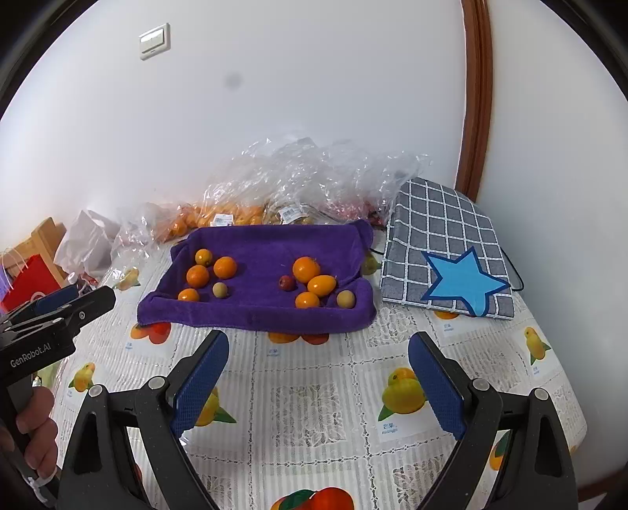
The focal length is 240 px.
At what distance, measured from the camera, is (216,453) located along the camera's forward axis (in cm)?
18.9

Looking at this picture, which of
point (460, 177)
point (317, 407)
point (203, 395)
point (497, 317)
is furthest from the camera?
point (460, 177)

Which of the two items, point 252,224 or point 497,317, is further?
point 252,224

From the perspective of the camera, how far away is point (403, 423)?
21.4 centimetres

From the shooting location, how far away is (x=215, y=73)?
0.386 metres

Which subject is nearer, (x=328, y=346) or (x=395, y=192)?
(x=328, y=346)

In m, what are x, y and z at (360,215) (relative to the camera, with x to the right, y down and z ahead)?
(0.084, -0.103, 0.472)

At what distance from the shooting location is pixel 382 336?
309 mm

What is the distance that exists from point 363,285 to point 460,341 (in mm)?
166

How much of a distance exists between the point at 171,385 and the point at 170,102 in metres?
0.643

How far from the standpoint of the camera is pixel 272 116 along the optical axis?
477 millimetres

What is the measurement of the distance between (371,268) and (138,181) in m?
0.665

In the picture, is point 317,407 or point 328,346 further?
point 328,346

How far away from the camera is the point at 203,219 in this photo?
0.523 m

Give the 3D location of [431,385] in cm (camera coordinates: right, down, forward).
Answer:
(4.6, 4.8, 8.3)

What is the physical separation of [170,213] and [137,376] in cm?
38.5

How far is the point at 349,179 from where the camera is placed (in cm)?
45.7

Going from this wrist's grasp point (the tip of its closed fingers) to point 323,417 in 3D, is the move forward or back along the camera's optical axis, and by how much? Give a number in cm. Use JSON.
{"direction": "forward", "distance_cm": 10.0}

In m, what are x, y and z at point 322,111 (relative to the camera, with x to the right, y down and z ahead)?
(0.010, -0.363, 0.479)

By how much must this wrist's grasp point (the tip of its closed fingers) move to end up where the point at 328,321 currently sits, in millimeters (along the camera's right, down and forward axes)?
(11, 32, 175)

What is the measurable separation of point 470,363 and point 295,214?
16.62 inches

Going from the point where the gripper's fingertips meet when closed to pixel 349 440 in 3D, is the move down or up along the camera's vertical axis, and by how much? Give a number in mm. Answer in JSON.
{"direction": "down", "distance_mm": 146}

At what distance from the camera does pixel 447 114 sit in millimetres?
478

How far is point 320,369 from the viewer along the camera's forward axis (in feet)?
0.910

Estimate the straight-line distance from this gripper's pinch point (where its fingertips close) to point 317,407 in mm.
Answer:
163

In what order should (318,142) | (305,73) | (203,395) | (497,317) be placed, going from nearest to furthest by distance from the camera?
(203,395) < (497,317) < (305,73) < (318,142)

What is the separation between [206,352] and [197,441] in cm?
21.4
